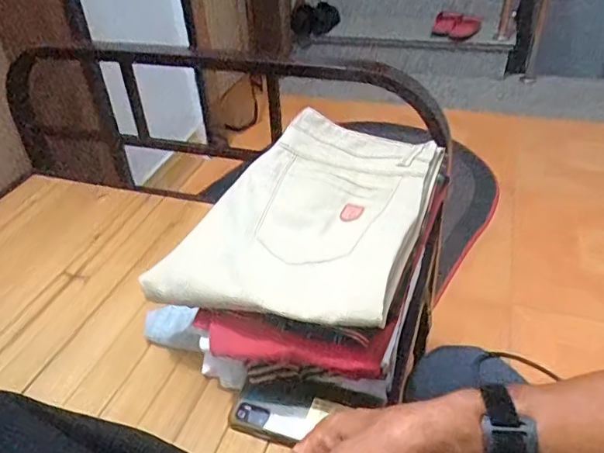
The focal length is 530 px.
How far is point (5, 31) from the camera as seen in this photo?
1.131m

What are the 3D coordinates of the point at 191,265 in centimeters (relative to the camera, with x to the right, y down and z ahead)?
(-12.4, 4.4, 60.2)

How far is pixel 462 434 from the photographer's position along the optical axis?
0.375 metres

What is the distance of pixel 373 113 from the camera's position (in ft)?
6.606

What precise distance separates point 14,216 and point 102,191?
0.148 m

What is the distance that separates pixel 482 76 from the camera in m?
2.341

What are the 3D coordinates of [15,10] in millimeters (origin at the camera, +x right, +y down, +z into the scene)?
(-589, -445, 1098)

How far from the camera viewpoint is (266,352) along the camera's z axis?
0.557 m

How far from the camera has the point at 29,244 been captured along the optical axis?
862 millimetres

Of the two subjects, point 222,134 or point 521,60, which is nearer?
point 222,134

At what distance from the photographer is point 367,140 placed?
729mm

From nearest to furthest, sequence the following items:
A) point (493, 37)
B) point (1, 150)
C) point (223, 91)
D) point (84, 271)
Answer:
point (84, 271)
point (1, 150)
point (223, 91)
point (493, 37)

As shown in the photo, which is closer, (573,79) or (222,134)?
(222,134)

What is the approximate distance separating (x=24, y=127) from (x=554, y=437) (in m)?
1.037

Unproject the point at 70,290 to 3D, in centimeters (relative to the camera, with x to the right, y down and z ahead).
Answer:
(-34.2, 9.4, 78.7)

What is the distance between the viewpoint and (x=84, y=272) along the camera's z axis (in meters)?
0.814

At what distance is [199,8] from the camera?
5.117ft

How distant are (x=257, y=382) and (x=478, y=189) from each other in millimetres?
1198

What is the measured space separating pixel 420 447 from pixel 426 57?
7.043 feet

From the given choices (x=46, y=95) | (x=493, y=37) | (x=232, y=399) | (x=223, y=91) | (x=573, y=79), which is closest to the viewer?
(x=232, y=399)

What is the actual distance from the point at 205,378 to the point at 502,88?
2.256 metres

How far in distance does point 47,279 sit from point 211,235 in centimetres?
33.6

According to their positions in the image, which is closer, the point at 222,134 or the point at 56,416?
the point at 56,416
